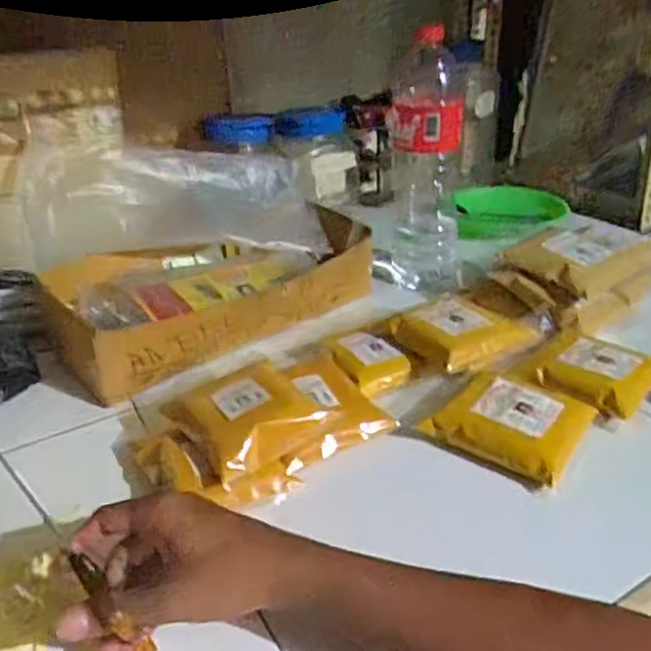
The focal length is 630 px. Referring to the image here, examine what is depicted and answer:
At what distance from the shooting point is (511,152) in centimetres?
121.9

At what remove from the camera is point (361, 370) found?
2.024 ft

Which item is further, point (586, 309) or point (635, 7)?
point (635, 7)

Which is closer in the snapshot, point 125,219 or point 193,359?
point 193,359

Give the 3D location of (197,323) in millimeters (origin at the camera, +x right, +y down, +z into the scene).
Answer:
(-129, -2, 641)

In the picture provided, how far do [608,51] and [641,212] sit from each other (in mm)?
265

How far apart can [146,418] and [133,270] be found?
0.199 meters

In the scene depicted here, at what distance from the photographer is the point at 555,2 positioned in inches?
42.03

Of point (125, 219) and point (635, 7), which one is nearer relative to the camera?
point (125, 219)

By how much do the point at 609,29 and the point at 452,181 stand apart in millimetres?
405

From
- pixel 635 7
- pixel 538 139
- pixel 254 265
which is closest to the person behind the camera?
pixel 254 265

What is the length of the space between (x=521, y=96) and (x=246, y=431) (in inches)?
37.03

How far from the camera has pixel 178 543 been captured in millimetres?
377

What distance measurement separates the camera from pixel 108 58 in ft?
2.391

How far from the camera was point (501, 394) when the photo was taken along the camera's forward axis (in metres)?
0.565

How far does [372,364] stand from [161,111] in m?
0.605

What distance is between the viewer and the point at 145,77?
0.950m

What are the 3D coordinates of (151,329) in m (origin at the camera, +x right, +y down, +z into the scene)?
(-0.169, 0.004, 0.611)

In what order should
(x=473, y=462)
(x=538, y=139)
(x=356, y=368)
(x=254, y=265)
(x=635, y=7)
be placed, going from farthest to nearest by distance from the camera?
1. (x=538, y=139)
2. (x=635, y=7)
3. (x=254, y=265)
4. (x=356, y=368)
5. (x=473, y=462)

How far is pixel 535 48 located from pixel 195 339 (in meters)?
0.853

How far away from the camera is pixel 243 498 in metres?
0.478

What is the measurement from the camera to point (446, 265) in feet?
2.750

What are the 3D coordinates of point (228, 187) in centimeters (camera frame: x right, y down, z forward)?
(-12.5, -17.8, 81.4)
